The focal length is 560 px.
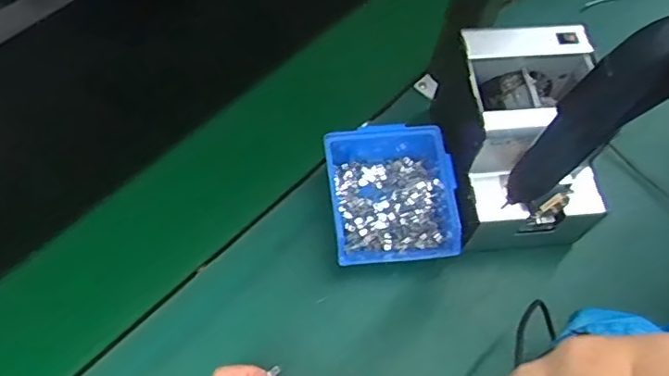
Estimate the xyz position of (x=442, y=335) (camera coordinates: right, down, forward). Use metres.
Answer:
(0.110, 0.150, 0.572)

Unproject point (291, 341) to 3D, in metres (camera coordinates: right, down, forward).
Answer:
(-0.042, 0.149, 0.547)

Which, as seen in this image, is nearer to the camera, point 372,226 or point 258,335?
point 258,335

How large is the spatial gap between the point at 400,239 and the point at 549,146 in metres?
0.228

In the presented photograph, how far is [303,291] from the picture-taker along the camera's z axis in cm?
55.7

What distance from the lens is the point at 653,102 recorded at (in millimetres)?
313

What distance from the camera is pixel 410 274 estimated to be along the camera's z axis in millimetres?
573

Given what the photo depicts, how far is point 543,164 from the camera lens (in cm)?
41.3

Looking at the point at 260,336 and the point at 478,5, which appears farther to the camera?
the point at 478,5

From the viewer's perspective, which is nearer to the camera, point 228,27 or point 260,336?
point 260,336

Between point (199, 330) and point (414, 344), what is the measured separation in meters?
0.213

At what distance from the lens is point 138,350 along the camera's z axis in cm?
53.7

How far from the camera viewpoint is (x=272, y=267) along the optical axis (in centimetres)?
55.7

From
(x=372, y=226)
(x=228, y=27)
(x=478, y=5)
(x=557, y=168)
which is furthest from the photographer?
(x=228, y=27)

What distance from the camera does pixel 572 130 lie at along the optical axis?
0.367 m

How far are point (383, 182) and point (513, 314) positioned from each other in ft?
0.658

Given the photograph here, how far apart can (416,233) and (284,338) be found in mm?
173

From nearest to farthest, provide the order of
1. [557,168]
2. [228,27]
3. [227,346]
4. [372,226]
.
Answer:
1. [557,168]
2. [227,346]
3. [372,226]
4. [228,27]

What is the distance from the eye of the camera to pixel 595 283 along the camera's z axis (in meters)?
0.642

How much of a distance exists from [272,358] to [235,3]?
2.372ft

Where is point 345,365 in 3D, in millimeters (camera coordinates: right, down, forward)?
(10, 174, 552)

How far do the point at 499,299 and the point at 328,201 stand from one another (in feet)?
0.699

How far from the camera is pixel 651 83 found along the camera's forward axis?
0.303m
